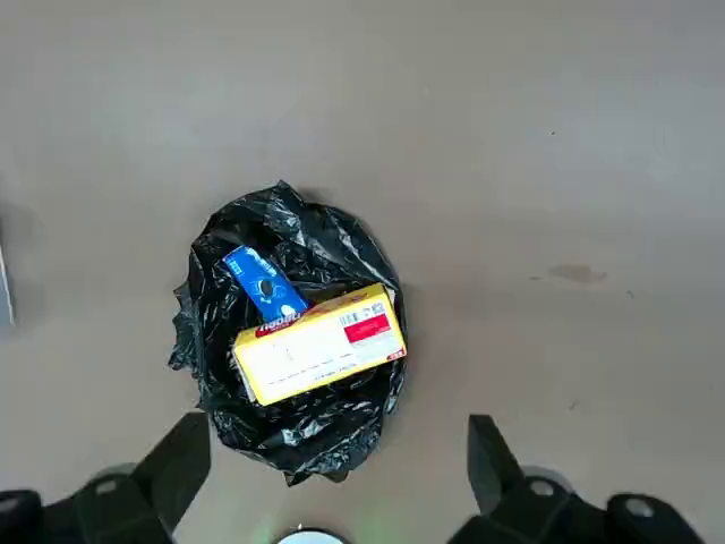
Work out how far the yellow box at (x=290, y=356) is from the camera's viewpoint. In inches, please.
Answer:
21.5in
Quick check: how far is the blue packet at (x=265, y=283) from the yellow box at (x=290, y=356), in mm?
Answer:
96mm
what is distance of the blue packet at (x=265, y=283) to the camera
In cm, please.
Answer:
55.4cm
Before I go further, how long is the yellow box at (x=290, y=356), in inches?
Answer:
7.9in
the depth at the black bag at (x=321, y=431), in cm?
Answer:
60.9cm
